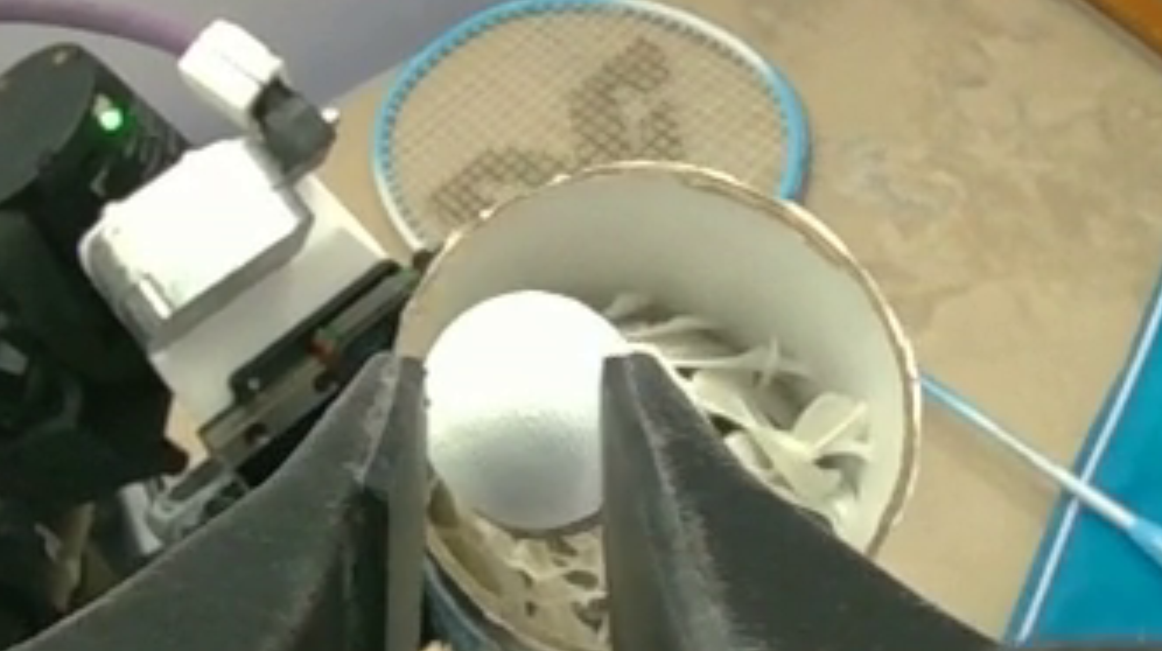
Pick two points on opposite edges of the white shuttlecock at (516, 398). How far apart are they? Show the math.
True size ≈ 2.6 cm
Opposite edges: (497, 523), (534, 292)
Apparent size = sqrt((534 - 497)^2 + (523 - 292)^2) = 234 px
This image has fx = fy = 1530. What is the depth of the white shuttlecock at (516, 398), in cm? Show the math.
Distance = focal length * true size / apparent size = 1530 * 2.6 / 234 = 17.0 cm
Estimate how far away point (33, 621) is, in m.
0.545
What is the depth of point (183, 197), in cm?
32.3
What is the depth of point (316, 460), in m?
0.112
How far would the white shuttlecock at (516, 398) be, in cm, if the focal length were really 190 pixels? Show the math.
Distance = focal length * true size / apparent size = 190 * 2.6 / 234 = 2.1 cm
